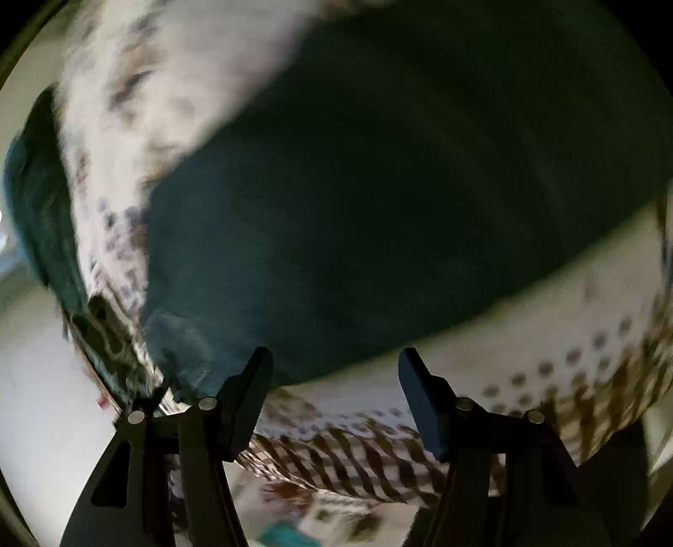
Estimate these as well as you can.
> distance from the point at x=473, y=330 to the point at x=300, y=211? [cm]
12.6 cm
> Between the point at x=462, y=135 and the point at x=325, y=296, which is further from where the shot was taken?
the point at x=325, y=296
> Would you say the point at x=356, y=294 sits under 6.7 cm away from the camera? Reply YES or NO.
NO
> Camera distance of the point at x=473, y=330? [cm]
13.6 cm
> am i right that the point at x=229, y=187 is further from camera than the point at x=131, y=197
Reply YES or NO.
NO
